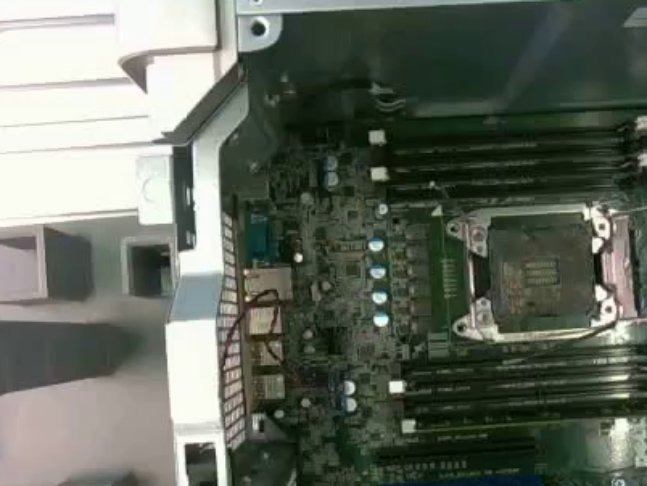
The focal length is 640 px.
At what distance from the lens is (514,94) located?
338 mm

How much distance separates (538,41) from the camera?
25.9 cm

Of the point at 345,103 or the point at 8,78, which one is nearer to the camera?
the point at 345,103

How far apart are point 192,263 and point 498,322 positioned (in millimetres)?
191

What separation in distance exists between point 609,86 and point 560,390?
166 millimetres

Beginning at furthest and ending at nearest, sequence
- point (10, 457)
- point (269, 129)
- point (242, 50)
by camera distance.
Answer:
point (10, 457), point (269, 129), point (242, 50)

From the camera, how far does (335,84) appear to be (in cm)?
30.8

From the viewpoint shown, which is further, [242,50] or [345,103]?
[345,103]

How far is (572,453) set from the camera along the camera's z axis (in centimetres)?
33.8

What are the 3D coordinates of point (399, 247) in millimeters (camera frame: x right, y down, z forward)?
(43, 3, 357)

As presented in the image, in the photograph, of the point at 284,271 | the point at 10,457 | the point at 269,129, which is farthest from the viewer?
the point at 10,457

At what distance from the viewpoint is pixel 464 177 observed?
36.0 cm

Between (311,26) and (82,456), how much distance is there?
274 mm

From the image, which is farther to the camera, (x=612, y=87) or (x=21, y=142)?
(x=21, y=142)

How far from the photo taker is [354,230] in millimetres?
361

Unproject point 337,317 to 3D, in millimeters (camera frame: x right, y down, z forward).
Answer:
(8, 42, 356)

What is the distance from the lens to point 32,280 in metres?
0.380

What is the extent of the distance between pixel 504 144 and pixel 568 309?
0.100 meters

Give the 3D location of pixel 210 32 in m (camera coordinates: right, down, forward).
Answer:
(-0.037, -0.069, 0.220)

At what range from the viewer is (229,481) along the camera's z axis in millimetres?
204

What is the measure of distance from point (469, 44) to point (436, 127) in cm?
10.7

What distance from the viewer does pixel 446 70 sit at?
0.961 feet

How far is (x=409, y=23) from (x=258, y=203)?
6.17 inches
